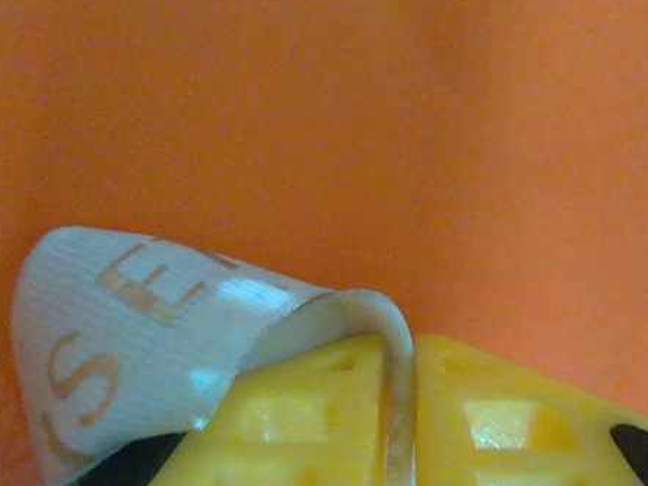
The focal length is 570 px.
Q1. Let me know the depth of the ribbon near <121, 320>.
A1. 65 mm

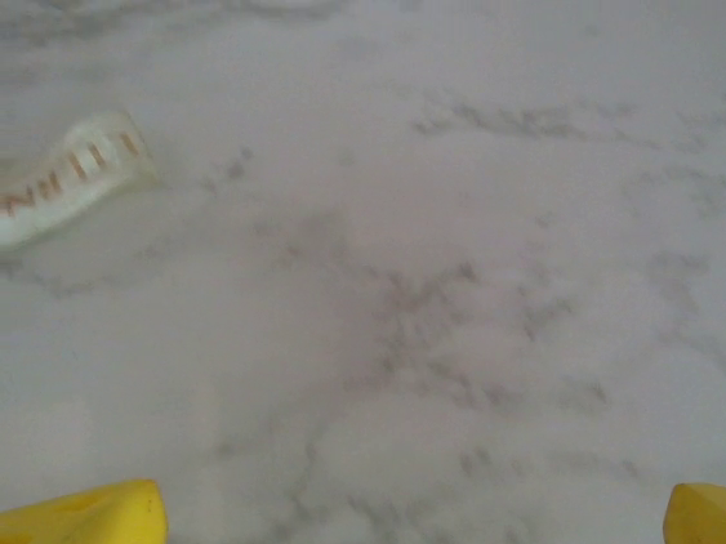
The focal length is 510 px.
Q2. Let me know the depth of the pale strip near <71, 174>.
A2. 162 mm

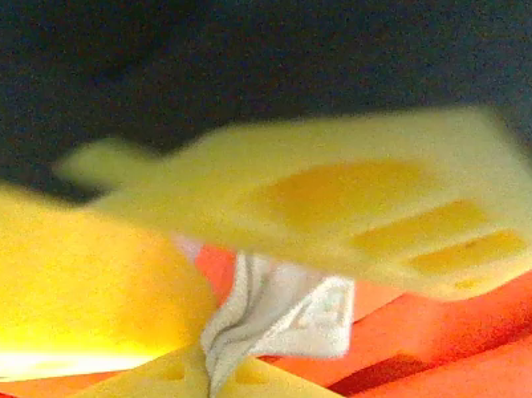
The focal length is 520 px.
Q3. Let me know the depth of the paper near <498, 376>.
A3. 130 mm

